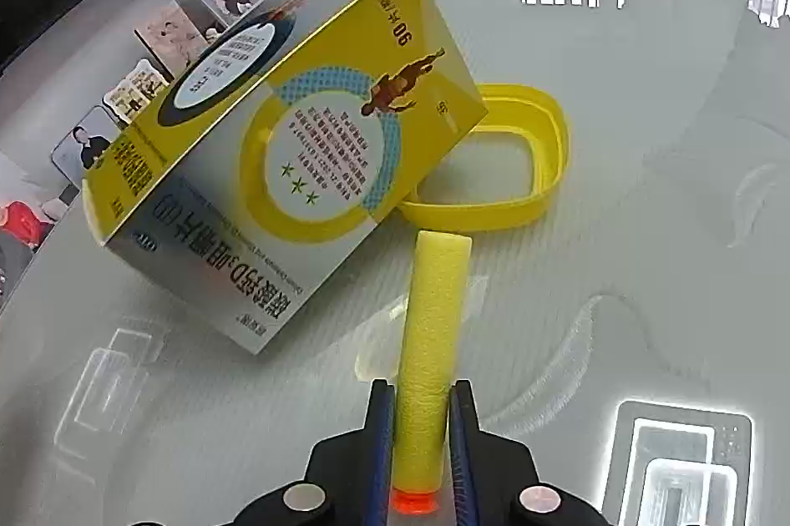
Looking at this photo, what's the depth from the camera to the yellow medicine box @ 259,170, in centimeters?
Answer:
12.8
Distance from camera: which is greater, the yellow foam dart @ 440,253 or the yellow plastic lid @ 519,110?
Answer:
yellow plastic lid
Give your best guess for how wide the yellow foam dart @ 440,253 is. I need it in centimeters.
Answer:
1.2
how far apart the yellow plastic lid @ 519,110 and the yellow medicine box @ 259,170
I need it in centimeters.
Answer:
11.9
